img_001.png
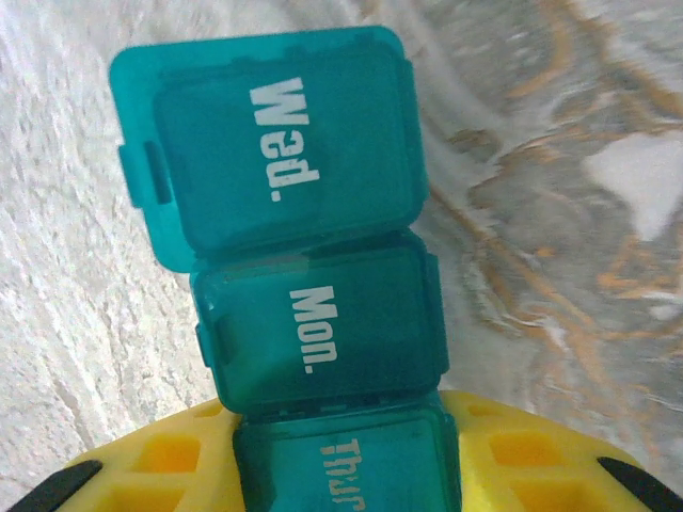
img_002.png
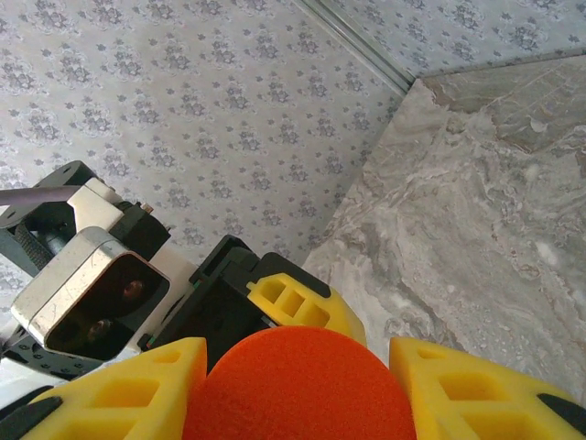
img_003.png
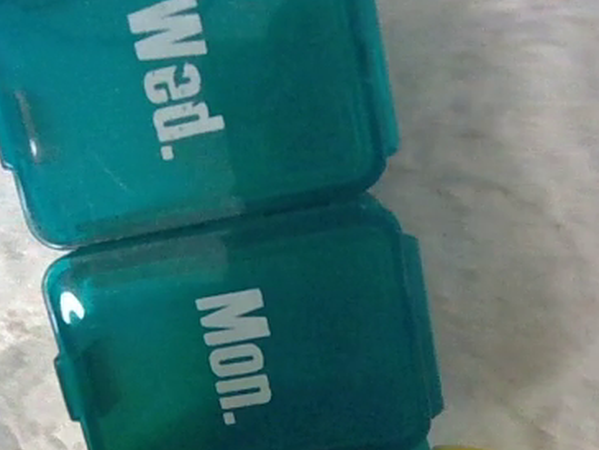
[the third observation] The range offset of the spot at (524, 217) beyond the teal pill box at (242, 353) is 24 mm.
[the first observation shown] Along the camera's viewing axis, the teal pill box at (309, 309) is 67 mm out.
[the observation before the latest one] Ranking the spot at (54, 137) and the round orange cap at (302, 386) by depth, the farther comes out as the spot at (54, 137).
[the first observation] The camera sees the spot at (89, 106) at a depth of 105 mm.
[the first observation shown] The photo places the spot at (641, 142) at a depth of 82 mm.
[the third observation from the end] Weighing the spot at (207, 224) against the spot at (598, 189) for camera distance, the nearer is the spot at (207, 224).
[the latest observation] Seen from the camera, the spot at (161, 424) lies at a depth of 70 mm.
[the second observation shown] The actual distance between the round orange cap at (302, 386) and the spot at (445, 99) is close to 672 mm.
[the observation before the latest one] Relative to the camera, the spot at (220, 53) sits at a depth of 681 mm.
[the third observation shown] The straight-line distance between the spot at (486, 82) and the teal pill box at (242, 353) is 50 mm.
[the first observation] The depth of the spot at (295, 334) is 68 mm.
